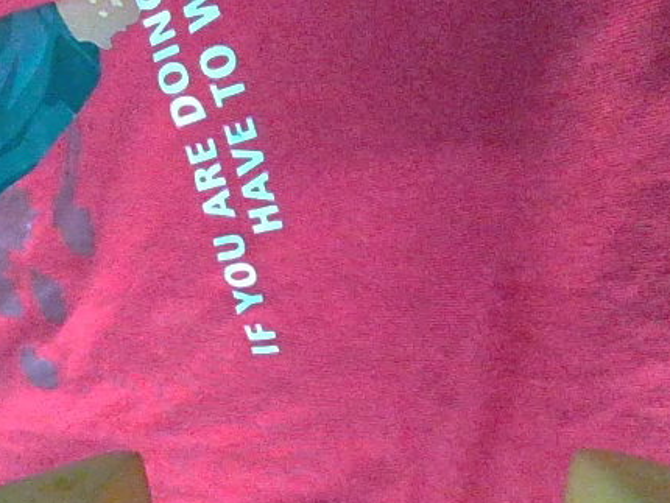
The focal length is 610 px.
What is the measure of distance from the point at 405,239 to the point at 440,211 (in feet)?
0.034

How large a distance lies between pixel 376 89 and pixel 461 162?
2.3 centimetres

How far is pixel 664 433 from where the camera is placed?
12.0 centimetres

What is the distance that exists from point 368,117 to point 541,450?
8.2 centimetres

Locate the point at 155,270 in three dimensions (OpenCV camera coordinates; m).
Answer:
(-0.050, 0.005, 0.171)

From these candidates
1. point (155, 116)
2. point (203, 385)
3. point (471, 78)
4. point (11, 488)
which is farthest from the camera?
point (203, 385)

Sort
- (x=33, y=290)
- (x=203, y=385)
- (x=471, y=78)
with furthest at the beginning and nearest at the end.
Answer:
(x=33, y=290) > (x=203, y=385) > (x=471, y=78)

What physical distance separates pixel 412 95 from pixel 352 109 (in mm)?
14

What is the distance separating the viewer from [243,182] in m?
0.148

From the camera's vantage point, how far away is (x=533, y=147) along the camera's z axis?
0.378 feet

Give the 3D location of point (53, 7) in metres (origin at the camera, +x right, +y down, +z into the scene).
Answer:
(-0.072, -0.063, 0.158)

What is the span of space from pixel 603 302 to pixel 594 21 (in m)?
0.052

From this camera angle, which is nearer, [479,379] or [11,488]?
[11,488]

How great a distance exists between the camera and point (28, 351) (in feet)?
0.690

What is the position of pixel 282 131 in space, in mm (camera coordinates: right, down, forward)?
(-12, -27, 139)

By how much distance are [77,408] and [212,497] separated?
0.058 metres

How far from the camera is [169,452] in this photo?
19.2cm

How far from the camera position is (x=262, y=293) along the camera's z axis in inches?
6.13

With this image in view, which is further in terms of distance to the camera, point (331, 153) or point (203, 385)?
point (203, 385)

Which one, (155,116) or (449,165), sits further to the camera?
(155,116)

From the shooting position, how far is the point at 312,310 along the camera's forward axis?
0.150 m

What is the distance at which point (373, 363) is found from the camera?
147 millimetres

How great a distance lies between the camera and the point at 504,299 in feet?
0.416
